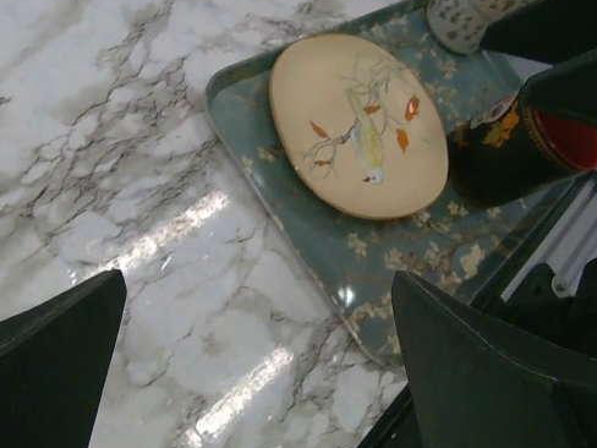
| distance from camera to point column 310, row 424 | 14.8 inches |
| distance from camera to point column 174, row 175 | 15.2 inches |
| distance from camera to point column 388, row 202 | 17.8 inches |
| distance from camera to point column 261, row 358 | 14.7 inches |
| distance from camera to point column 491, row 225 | 21.5 inches |
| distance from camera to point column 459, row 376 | 3.9 inches |
